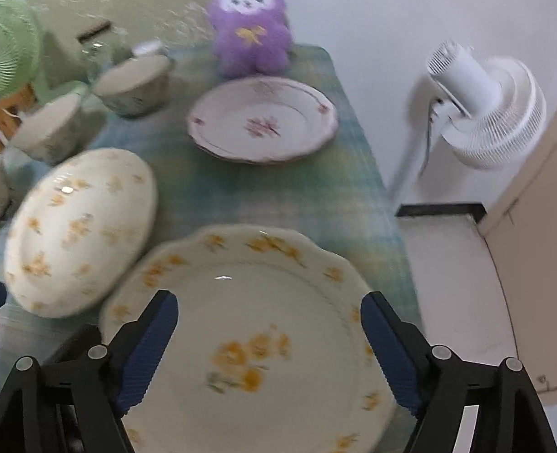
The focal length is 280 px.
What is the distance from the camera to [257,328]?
20.1cm

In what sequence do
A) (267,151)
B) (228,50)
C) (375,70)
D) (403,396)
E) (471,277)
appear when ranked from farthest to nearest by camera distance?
(471,277), (375,70), (228,50), (267,151), (403,396)

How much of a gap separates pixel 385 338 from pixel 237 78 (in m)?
0.449

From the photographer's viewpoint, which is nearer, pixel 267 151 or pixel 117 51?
pixel 267 151

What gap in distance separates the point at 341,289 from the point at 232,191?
5.91 inches

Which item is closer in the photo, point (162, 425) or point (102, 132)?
point (162, 425)

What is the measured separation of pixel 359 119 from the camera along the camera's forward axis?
0.690 metres

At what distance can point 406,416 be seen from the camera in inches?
6.37

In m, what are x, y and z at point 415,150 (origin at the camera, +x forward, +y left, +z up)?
(0.786, -0.435, 0.235)

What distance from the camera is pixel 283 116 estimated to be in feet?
1.122

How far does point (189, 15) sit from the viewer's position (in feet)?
1.409

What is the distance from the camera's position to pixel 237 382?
0.181 meters

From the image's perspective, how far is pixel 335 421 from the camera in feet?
0.502

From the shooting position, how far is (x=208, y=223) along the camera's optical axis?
10.25 inches

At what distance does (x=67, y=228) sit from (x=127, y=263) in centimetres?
12.7

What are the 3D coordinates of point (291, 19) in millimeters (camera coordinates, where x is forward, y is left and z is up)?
(459, -31, 422)

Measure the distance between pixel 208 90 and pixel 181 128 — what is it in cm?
10.1

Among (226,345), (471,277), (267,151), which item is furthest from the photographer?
(471,277)

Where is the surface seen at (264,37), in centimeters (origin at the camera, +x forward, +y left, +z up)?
(37.6, 2.0, 30.3)

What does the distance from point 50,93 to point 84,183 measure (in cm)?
36.3

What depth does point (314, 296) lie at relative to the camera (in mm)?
208

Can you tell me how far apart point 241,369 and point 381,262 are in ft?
0.488
